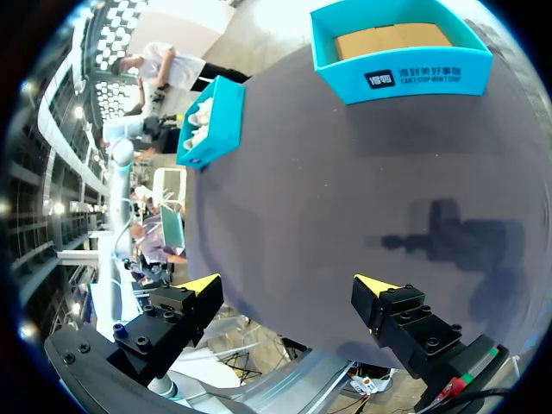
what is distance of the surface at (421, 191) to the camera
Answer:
277 millimeters
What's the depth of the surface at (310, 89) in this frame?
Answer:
435 millimeters
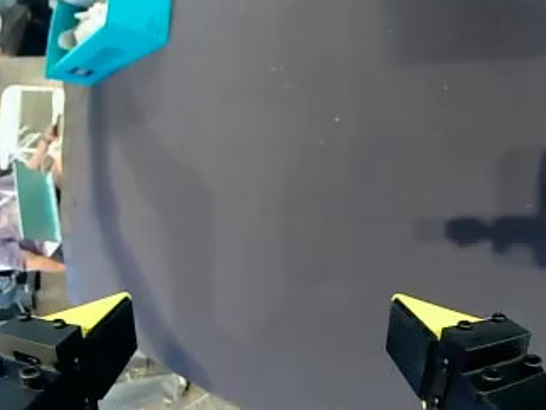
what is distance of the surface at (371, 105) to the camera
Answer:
377 millimeters
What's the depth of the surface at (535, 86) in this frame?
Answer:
265 millimeters
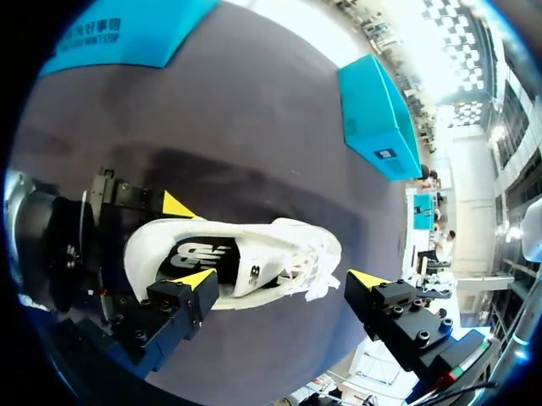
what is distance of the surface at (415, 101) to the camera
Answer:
4511 millimeters
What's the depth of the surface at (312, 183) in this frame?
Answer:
316 millimeters
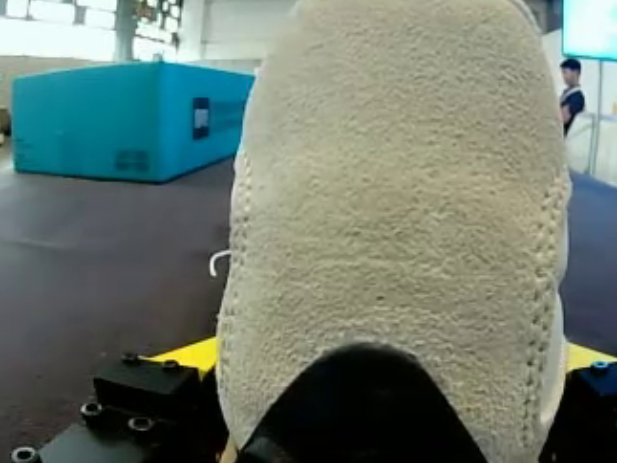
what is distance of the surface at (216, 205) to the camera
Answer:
376 millimeters
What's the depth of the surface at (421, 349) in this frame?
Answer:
67 millimeters
